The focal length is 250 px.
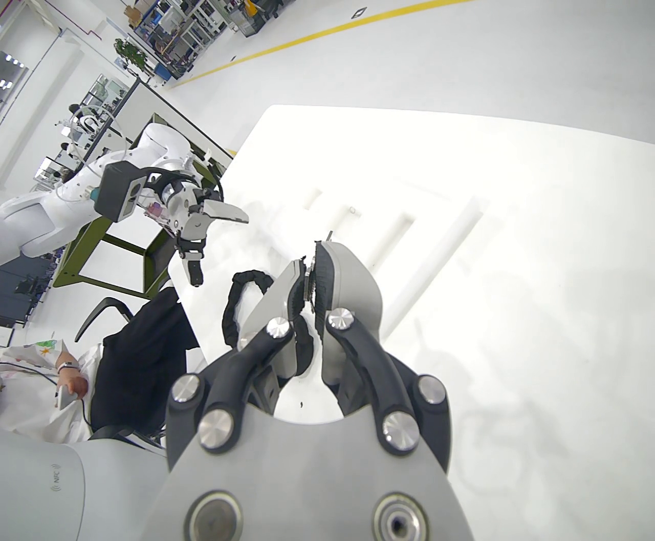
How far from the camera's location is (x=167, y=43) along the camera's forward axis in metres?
3.899

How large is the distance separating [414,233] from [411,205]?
0.042 metres

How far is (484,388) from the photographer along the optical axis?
0.764ft

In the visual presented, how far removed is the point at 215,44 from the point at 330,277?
5.995m

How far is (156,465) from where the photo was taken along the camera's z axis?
422mm

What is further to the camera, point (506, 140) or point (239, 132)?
point (239, 132)

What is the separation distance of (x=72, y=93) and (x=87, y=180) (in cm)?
614.0

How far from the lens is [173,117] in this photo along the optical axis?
58.56 inches

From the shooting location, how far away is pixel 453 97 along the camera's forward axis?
108.1 cm

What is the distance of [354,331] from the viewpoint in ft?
0.272

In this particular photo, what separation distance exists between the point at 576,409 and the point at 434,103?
1.341 m

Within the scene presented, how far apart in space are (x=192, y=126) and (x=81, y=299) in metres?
3.251

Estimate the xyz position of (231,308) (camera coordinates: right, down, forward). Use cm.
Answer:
(-17.2, 8.8, 46.9)

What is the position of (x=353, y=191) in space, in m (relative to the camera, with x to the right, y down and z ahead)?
(0.050, -0.110, 0.377)

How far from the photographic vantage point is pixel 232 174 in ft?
2.290

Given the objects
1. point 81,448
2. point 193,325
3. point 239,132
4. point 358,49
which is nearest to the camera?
point 81,448

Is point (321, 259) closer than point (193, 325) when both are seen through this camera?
Yes

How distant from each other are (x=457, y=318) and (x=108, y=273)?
12.377 feet

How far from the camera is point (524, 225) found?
0.837 feet

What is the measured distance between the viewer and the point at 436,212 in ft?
0.935

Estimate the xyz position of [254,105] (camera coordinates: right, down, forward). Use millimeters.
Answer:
(-632, -1500, 2268)

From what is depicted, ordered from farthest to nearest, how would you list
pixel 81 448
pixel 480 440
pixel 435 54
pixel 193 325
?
pixel 435 54 → pixel 193 325 → pixel 81 448 → pixel 480 440

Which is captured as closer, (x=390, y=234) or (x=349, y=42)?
(x=390, y=234)
